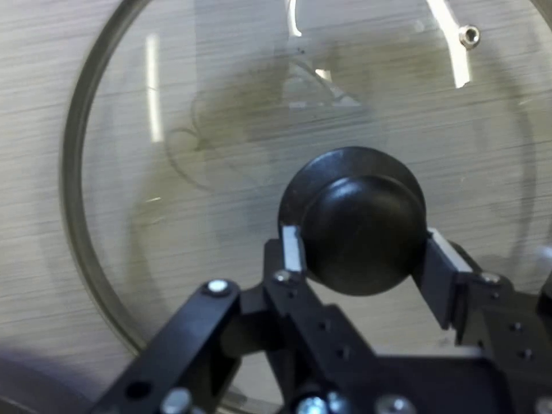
the little metal vent at (470,37) z-depth = 0.202 metres
camera depth of pixel (22,313) = 0.234 metres
range to pixel (336,217) = 0.152 metres
foreground pick, pixel (439,284) vs pixel (173,51) = pixel (439,284)
